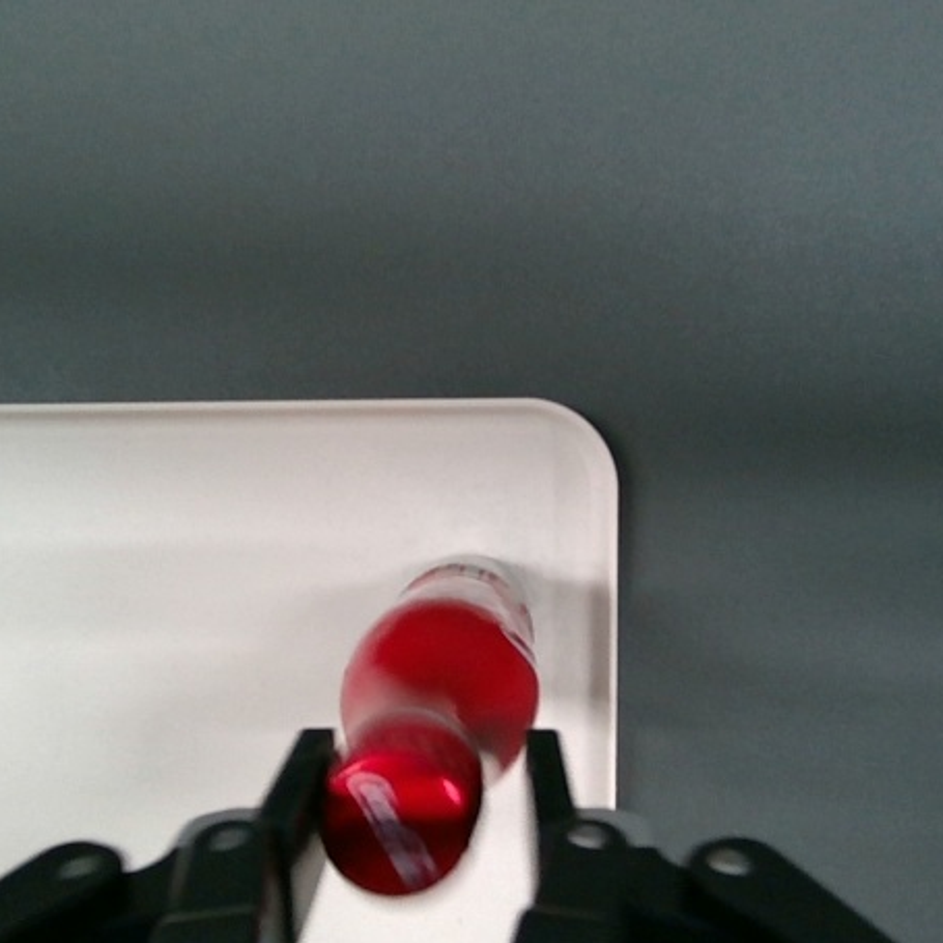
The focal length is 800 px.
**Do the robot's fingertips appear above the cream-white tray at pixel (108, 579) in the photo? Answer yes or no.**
No.

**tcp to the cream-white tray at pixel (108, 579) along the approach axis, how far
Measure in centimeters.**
Approx. 17.1 centimeters.

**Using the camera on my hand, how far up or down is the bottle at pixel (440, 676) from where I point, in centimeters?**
Jog 0.9 centimeters up.

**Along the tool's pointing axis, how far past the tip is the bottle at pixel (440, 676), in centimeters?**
2.8 centimeters more.

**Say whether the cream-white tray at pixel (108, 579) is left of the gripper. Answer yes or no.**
yes

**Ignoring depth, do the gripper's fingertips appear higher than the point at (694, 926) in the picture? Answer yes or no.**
Yes.

